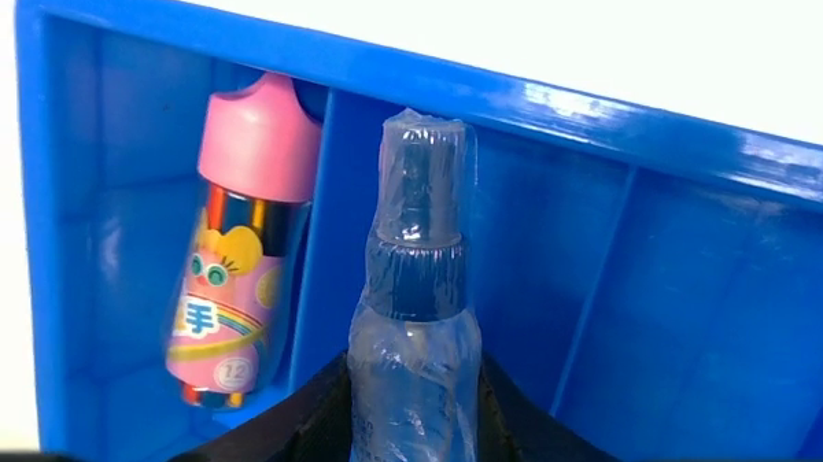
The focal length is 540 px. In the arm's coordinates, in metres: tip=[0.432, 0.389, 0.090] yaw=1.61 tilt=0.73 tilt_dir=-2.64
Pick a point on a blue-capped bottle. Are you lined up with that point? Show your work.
Blue-capped bottle: at (416, 339)
Where the gripper would land, going straight down: (416, 365)
Error right in the picture: about 0.011 m
Error up in the picture: about 0.016 m
Picture right, in the arm's axes = (cos(yaw), sin(yaw)) = (cos(1.61), sin(1.61)) = (-0.039, 0.999)
Picture up, in the arm's axes = (-sin(yaw), cos(yaw)) = (-0.999, -0.039)
Move = error right * picture right + error up * picture up = 0.011 * (-0.039, 0.999) + 0.016 * (-0.999, -0.039) = (-0.016, 0.010) m
New position = tip + move = (0.432, 0.389) + (-0.016, 0.010) = (0.416, 0.399) m
Length of the move = sqrt((-0.016)^2 + 0.010^2) = 0.019 m
Lined up (within 0.02 m)? 0.019 < 0.02, so yes
